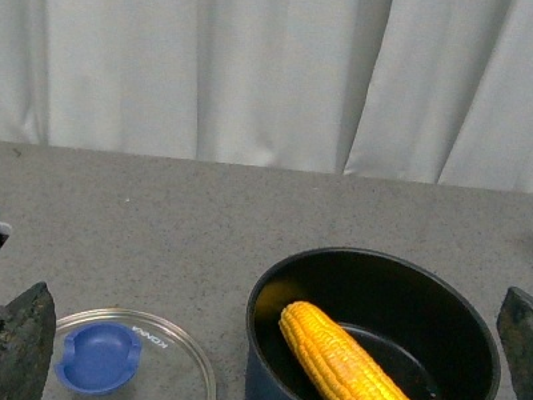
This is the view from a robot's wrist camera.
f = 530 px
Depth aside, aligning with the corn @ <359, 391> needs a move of 0.078 metres right and 0.210 metres down.
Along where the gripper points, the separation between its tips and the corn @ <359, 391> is 0.159 metres.
